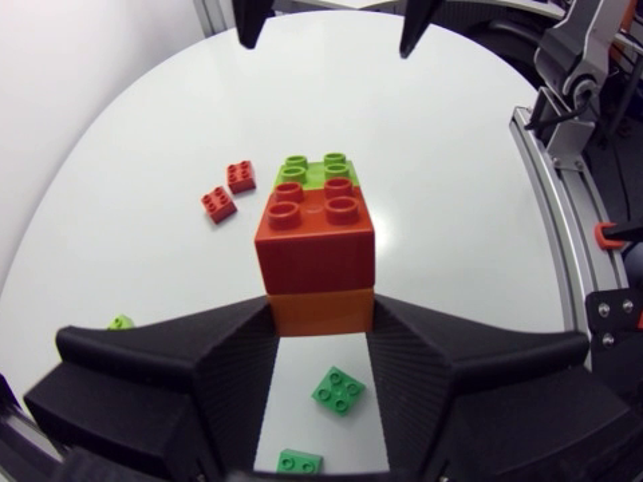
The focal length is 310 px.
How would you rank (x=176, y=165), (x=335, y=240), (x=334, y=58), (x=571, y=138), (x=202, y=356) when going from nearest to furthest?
1. (x=202, y=356)
2. (x=335, y=240)
3. (x=571, y=138)
4. (x=176, y=165)
5. (x=334, y=58)

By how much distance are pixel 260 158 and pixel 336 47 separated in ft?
1.113

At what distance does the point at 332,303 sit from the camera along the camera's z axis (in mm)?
89

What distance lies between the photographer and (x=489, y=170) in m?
0.327

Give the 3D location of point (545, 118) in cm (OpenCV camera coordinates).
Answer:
(27.6, -14.3, 27.4)

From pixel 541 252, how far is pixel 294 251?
0.308 meters

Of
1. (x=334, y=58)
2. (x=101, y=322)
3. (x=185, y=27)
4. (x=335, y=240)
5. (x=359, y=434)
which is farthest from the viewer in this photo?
(x=185, y=27)

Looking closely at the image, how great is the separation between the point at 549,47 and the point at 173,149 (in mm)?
534

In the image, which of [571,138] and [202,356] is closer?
[202,356]

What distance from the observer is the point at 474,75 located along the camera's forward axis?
43.6 centimetres

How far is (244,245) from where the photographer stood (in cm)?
32.0

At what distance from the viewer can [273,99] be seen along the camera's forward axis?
45.3cm

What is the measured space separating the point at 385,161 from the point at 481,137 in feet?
0.486

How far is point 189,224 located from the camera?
1.133 feet

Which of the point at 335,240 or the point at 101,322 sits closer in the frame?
the point at 335,240

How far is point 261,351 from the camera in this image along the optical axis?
82 mm

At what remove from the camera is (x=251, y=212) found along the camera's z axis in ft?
1.122

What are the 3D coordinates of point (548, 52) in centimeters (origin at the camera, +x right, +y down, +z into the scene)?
(24.7, -19.5, 21.0)

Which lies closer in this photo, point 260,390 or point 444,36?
point 260,390

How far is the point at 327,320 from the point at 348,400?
0.517ft

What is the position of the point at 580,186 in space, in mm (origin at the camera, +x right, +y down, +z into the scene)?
(299, -55, 252)

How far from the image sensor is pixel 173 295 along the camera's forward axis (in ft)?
0.984

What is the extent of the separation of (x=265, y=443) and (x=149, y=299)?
0.200 metres
